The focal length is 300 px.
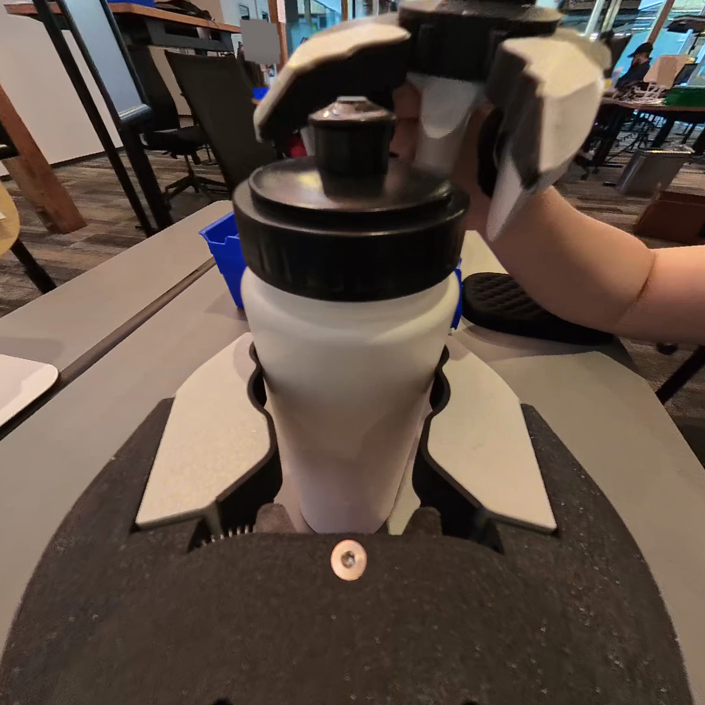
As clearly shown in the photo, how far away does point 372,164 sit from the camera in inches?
2.84

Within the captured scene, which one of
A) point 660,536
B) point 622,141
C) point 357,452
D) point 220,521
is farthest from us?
point 622,141

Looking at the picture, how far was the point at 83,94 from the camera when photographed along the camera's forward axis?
131.3 centimetres

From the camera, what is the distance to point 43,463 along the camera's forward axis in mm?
237

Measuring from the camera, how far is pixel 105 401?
0.282 meters

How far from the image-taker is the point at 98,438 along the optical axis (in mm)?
253

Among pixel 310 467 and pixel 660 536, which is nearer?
pixel 310 467

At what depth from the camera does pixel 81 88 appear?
130.0 cm

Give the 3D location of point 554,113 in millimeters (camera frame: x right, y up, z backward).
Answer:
(51, 61, -75)

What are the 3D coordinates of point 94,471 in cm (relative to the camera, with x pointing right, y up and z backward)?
(-20.3, -9.4, -23.3)

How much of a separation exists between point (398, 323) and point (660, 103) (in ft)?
15.952

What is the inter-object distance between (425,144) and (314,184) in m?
0.115

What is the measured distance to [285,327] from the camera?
3.08 inches

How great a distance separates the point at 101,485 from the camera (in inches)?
2.51

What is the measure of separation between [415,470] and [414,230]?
0.194ft

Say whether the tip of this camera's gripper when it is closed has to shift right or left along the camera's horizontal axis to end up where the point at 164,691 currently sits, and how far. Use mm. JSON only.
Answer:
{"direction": "left", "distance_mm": 22}

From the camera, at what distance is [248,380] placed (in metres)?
0.095

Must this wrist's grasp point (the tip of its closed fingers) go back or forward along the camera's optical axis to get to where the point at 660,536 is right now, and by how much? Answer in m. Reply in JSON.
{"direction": "forward", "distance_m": 0.064}

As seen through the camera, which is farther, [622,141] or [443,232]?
[622,141]

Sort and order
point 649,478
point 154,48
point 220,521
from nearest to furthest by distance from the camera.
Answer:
point 220,521 → point 649,478 → point 154,48

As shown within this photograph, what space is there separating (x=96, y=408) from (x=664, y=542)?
1.536 ft

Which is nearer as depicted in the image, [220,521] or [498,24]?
[220,521]

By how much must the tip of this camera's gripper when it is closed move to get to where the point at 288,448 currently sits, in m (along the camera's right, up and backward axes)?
(-0.027, -0.050, 0.015)

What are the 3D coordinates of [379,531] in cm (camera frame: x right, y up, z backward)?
(1.8, -12.4, -20.4)

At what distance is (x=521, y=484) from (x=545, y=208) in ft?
0.877

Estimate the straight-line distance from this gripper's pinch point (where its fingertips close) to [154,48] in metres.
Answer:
5.389

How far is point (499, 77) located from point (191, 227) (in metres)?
0.637
